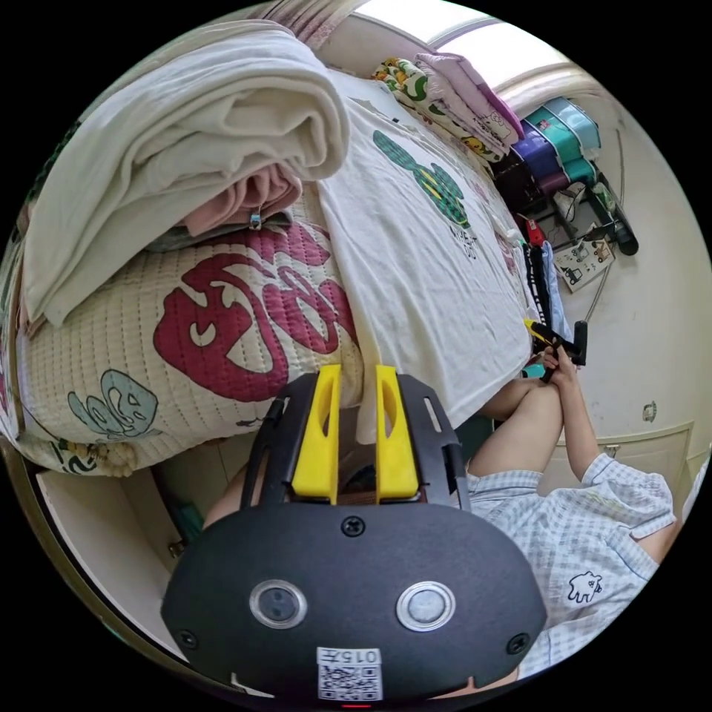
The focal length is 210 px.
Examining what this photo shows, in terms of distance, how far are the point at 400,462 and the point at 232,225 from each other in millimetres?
207

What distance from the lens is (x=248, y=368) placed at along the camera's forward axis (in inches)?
5.51

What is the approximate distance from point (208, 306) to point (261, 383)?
0.227 feet

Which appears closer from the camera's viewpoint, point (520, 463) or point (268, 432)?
point (268, 432)

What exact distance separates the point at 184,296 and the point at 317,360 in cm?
11.6

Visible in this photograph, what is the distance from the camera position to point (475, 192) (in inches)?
22.47

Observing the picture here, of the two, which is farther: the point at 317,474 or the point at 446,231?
the point at 446,231

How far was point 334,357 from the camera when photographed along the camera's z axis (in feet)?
0.586

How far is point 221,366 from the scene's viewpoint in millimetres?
129

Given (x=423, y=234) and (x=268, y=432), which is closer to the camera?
(x=268, y=432)

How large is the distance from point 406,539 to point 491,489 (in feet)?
1.590

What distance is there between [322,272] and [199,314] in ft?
0.378

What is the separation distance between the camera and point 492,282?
0.382m

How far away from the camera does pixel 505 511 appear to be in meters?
0.270

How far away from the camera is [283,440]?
0.243 feet

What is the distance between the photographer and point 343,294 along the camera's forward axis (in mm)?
189

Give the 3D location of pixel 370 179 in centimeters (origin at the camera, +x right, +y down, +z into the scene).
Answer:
(1.9, -26.2, 22.9)

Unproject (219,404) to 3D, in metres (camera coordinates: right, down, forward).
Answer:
(-0.103, 0.032, 0.134)

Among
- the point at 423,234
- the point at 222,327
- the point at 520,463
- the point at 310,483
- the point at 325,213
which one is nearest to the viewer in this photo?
the point at 310,483

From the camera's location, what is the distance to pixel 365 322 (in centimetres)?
19.0

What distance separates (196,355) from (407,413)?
139 mm

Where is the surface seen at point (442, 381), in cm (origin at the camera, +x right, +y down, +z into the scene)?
(10.0, 2.2, 23.1)

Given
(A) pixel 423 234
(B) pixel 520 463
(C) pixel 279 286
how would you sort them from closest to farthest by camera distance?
1. (C) pixel 279 286
2. (A) pixel 423 234
3. (B) pixel 520 463
